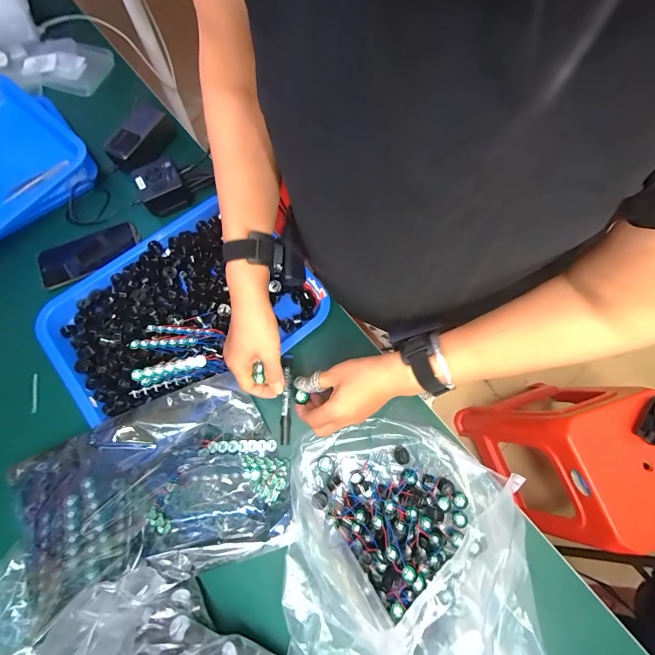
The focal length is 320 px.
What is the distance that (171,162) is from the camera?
22.42 inches

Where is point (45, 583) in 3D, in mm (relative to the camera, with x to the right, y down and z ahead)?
(-327, 297, 375)

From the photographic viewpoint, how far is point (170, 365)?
1.488 feet

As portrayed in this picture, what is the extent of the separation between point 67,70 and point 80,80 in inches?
1.10

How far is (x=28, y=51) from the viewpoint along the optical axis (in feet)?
2.177

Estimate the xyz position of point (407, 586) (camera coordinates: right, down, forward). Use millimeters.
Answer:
(98, 316, 395)

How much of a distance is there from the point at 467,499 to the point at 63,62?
43.06 inches

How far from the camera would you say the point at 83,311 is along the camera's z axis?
20.18 inches

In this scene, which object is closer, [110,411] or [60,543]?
[60,543]

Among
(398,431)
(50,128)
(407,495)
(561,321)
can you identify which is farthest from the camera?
(50,128)

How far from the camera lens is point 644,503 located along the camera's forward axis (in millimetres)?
706

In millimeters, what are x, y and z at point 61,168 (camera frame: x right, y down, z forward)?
(-444, -266, 539)

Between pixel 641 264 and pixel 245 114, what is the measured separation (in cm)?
34.1

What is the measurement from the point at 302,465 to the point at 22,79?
91.2cm

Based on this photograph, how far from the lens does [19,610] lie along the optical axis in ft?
1.308

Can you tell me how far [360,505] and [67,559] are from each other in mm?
356

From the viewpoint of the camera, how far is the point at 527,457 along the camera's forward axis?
1.173 m

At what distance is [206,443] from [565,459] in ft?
2.618

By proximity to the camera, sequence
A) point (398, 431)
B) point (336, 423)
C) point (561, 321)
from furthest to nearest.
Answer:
point (398, 431) → point (336, 423) → point (561, 321)

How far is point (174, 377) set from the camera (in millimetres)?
458

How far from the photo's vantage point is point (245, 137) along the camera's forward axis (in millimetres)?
322

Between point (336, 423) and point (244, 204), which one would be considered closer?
point (244, 204)

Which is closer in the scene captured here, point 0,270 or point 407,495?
point 407,495
